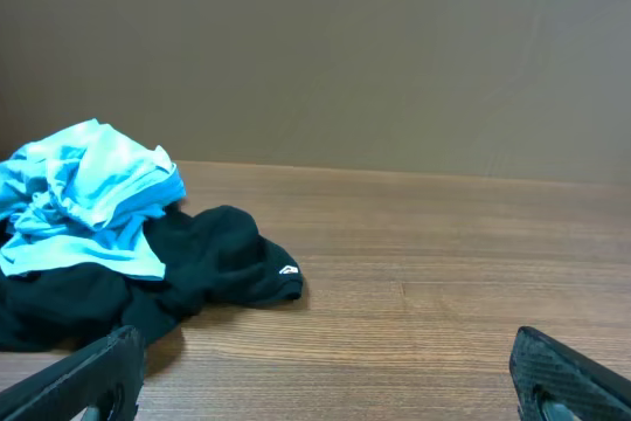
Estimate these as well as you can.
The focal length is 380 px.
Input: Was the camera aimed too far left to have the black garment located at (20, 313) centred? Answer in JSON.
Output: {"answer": "no"}
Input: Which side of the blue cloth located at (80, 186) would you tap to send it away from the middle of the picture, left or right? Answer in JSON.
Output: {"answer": "right"}
